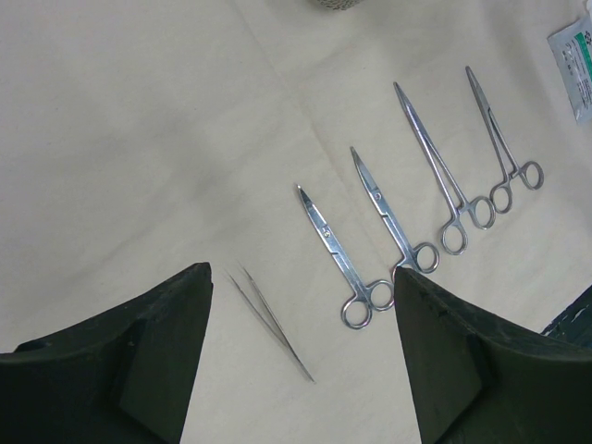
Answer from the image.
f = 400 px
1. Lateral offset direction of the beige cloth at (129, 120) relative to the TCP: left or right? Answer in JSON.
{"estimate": "left"}
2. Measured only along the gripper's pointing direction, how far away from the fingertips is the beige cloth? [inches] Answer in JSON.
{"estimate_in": 5.7}
